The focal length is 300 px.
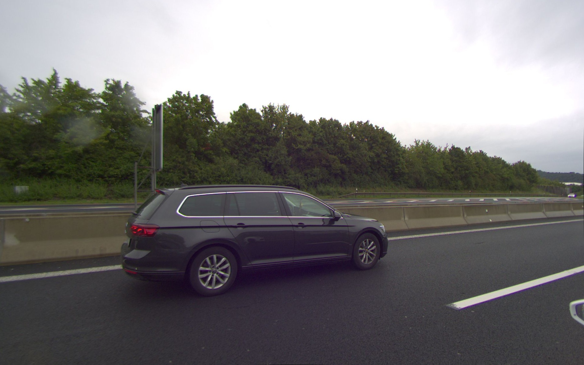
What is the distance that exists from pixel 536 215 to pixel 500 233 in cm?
799

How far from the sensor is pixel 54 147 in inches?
1083

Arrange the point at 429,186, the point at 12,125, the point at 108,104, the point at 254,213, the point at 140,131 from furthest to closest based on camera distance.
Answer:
the point at 429,186 > the point at 140,131 > the point at 108,104 > the point at 12,125 > the point at 254,213

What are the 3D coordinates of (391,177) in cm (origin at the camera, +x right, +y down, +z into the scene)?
(1875, -141, 5770)

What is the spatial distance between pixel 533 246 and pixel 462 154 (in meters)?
77.2

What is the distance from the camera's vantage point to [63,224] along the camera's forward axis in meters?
5.83

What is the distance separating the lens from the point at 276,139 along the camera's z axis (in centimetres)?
4211

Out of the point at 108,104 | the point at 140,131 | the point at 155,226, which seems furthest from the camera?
the point at 140,131

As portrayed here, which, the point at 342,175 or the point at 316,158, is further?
the point at 342,175

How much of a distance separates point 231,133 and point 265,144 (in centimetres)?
480

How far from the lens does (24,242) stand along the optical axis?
5523 millimetres

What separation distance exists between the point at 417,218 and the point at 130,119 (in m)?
30.0

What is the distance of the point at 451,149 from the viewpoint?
240 feet

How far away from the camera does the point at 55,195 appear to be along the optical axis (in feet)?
83.8

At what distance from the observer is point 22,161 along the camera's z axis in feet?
87.7

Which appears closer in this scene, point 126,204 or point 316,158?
point 126,204

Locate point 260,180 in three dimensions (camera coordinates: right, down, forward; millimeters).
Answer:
(-4254, -472, 37714)

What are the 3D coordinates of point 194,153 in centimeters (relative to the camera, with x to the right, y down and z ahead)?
(-1221, -371, 3673)

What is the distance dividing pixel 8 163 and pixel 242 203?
3337 centimetres

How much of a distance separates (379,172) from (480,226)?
1736 inches

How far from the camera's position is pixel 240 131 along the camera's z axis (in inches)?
1548

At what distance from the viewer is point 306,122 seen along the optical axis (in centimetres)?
5006
